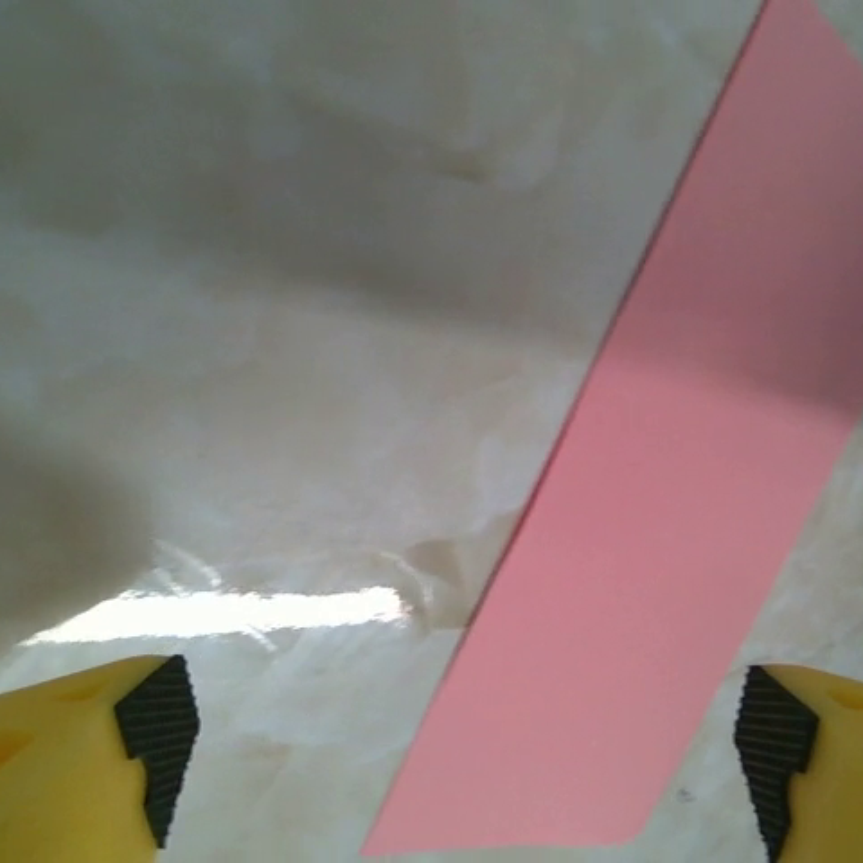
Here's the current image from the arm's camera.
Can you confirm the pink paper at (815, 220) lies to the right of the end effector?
Yes

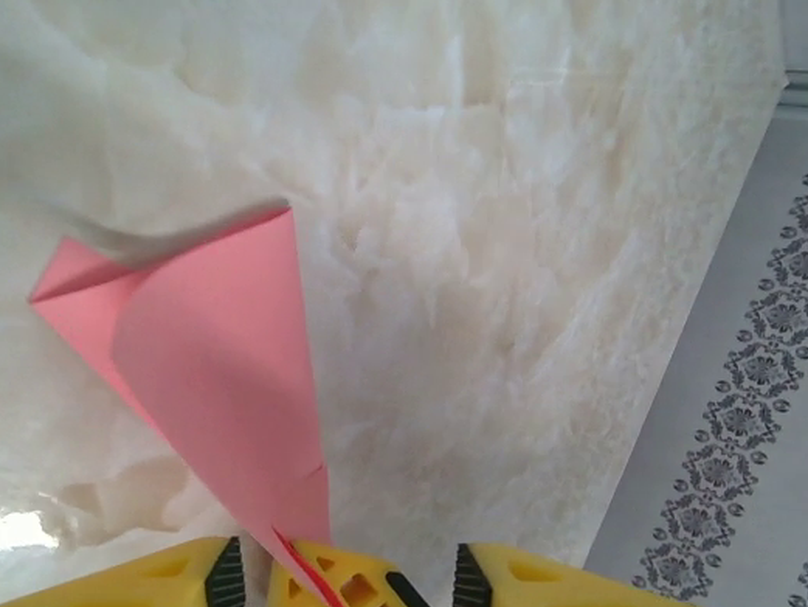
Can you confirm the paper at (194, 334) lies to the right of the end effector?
No

